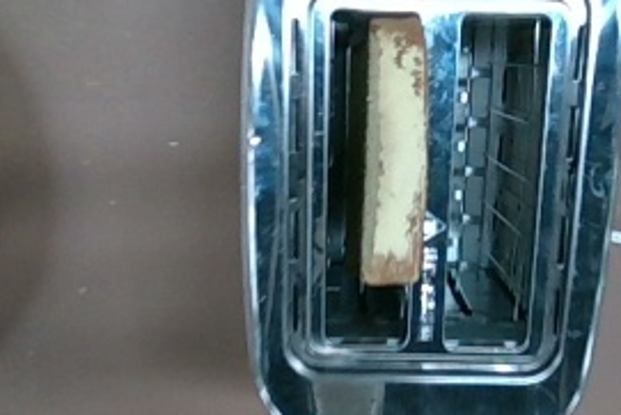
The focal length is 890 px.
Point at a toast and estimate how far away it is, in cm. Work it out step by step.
Pixel: (395, 177)
Opposite edges: (391, 286), (400, 18)
Span in the image = √((400 − 391)² + (286 − 18)²) = 268 px
Physical span ≈ 10.3 cm
Depth = focal length × physical span / span in the image = 890 × 10.3 / 268 = 34.2 cm
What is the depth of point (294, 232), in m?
0.374
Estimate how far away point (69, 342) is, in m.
0.572
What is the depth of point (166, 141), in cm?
53.7
